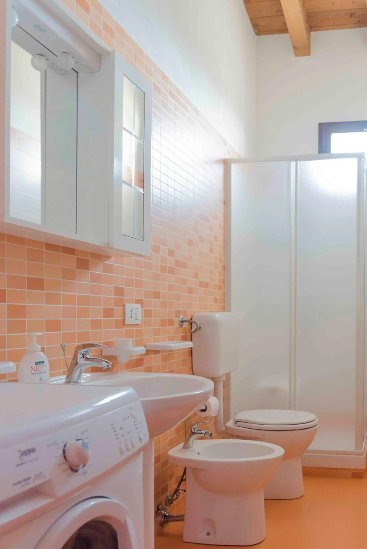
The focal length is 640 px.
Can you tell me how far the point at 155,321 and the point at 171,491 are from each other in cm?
79

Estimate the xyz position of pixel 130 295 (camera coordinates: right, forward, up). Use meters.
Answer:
(-0.20, 2.44, -0.08)

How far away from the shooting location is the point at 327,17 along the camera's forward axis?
15.3 feet

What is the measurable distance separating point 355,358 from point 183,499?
1.37 metres

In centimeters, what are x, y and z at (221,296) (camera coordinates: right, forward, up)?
(23, 384, -13)

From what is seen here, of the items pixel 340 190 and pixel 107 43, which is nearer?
pixel 107 43

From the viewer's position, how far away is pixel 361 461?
3670 millimetres

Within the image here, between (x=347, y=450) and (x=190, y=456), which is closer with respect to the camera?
(x=190, y=456)

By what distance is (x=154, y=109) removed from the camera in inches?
105

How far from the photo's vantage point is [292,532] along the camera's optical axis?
2.75 meters

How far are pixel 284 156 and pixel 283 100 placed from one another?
1152 mm

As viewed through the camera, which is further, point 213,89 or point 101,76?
point 213,89

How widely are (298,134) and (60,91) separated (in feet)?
10.6

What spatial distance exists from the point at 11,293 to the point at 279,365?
2.47 m

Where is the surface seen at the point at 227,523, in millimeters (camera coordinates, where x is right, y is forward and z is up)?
(176, 2580, -1009)

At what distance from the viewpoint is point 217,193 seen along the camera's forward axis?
3.76 m

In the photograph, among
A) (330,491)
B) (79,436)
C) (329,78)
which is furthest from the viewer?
(329,78)

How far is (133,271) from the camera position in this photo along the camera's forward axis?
2.47m

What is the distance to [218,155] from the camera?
3805 mm

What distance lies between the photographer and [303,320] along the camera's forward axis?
382 cm

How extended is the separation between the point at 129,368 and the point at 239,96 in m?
2.57

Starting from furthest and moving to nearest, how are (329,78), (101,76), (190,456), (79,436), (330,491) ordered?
(329,78) → (330,491) → (190,456) → (101,76) → (79,436)

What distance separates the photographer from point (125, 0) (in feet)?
7.91
